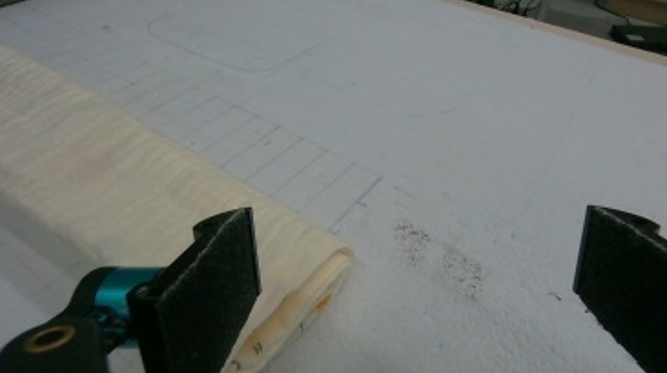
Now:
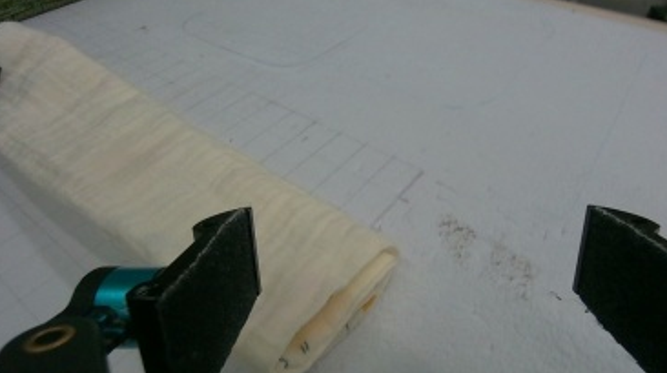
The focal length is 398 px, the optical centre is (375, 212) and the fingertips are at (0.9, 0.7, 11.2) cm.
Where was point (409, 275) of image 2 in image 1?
[364, 277]
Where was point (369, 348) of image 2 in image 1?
[321, 348]
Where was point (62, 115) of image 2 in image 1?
[13, 117]
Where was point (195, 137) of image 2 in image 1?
[154, 140]
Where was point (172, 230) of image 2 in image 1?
[128, 233]
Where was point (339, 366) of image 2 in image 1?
[292, 366]
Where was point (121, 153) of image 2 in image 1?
[75, 154]
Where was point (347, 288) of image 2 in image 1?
[300, 289]
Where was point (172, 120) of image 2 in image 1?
[130, 123]
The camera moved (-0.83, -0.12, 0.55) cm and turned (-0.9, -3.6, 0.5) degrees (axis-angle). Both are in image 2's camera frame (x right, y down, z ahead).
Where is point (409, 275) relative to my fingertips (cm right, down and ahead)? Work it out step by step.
In image 1: (364, 277)
Lens distortion: small
Without the rotation = (364, 277) rotated by (0.9, 3.6, -0.5) degrees = (390, 271)
Shift in x = 390 - 409 = -19 px
Pixels from centre = 390 - 375 = 15 px
Depth = (focal length * move right - pixels from centre * move ahead) / shift = (398 * (-0.83) - 15 * 0.55) / (-19) = (-330.34 - 8.25) / (-19) = -338.59 / (-19) = 17.8 cm
Right of the camera = (x - centre x) * depth / focal length = (409 - 375) * 17.8 / 398 = 1.5 cm
Down from the camera = (y - centre y) * depth / focal length = (275 - 212) * 17.8 / 398 = 2.8 cm
From the fingertips = (right, down, depth) - fingertips = (1.5, 2.8, 17.8) - (0.9, 0.7, 11.2) = (0.6, 2.1, 6.6) cm
Is that point where the fingertips would close? no
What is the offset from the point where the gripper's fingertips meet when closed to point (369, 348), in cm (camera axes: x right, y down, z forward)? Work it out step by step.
In image 1: (321, 348)
Lens distortion: small
Without the rotation = (321, 348) rotated by (0.9, 3.6, -0.5) degrees = (348, 341)
Shift in x = 348 - 369 = -21 px
Pixels from centre = 348 - 375 = -27 px
Depth = (focal length * move right - pixels from centre * move ahead) / shift = (398 * (-0.83) - (-27) * 0.55) / (-21) = (-330.34 - (-14.85)) / (-21) = -315.49 / (-21) = 15.0 cm
Right of the camera = (x - centre x) * depth / focal length = (369 - 375) * 15.0 / 398 = -0.2 cm
Down from the camera = (y - centre y) * depth / focal length = (348 - 212) * 15.0 / 398 = 5.1 cm
From the fingertips = (right, down, depth) - fingertips = (-0.2, 5.1, 15.0) - (0.9, 0.7, 11.2) = (-1.1, 4.4, 3.8) cm
Is that point where the fingertips would close? no
